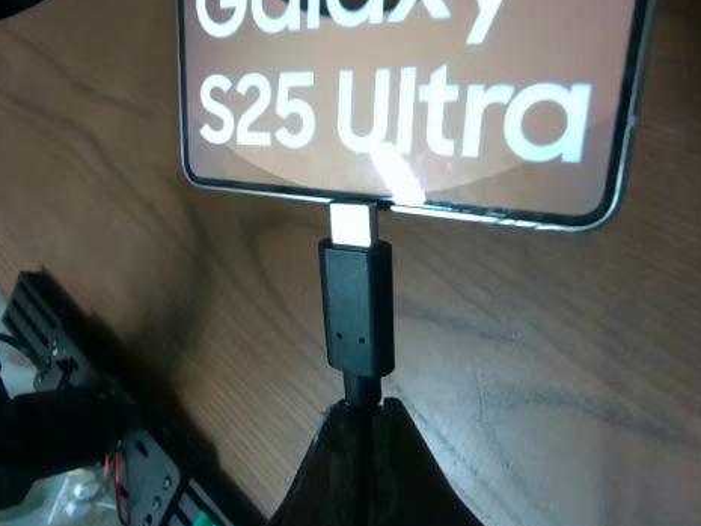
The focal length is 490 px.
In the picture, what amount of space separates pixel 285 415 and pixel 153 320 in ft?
0.520

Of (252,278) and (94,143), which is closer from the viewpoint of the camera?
(252,278)

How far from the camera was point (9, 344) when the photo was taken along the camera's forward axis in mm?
462

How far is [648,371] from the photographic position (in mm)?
232

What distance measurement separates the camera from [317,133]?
0.078 meters

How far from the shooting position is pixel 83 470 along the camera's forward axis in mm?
372

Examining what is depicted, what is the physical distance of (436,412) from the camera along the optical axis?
285 millimetres

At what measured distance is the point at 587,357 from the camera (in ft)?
0.810

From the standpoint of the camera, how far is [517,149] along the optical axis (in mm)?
63

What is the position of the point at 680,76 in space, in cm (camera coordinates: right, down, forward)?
(16.2, -9.2, 23.7)

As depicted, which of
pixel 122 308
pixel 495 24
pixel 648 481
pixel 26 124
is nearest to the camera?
pixel 495 24

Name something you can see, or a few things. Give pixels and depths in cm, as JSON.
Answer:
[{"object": "phone", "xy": [400, 98], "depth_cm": 7.0}]

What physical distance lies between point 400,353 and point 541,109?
0.250 metres

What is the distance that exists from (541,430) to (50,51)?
0.629 m

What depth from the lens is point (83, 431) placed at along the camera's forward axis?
0.362 m

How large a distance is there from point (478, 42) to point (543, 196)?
0.022m

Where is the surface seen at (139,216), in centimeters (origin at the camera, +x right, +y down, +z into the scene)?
(-19.1, -4.2, 44.2)

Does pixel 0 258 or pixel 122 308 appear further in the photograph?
pixel 0 258
